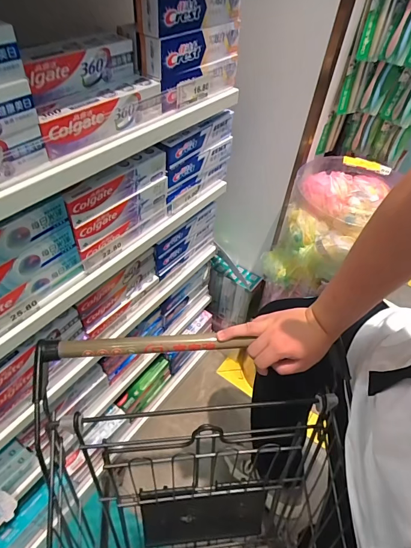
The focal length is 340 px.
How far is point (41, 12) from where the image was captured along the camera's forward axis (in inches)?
17.41

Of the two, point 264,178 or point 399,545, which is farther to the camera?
point 264,178

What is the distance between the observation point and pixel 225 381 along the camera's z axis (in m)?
1.395

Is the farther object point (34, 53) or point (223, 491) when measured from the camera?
point (223, 491)

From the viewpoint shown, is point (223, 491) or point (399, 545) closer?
point (399, 545)

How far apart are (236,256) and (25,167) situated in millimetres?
852

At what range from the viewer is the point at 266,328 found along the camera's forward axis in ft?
1.685

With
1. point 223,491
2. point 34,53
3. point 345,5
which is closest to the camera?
point 34,53

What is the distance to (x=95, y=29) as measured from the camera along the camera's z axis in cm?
53.6

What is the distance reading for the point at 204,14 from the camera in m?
0.571

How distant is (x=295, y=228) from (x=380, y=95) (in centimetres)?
37.2

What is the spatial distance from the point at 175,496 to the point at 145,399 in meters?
0.573

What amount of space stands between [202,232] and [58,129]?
1.749 feet

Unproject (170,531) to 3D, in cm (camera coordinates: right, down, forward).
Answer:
(-6.2, 46.2, 60.5)

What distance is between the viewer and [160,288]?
90.5 cm

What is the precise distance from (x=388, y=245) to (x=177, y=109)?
44.2cm

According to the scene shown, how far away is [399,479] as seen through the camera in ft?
1.082

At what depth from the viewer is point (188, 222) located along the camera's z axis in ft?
2.777

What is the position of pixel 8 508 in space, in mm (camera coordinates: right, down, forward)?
(-441, 524, 755)

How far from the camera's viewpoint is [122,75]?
56.0 cm

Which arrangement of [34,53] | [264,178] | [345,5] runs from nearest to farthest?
[34,53]
[345,5]
[264,178]

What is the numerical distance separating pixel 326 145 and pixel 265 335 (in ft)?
2.185

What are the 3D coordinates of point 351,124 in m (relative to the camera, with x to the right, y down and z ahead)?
(0.394, -0.404, 0.913)
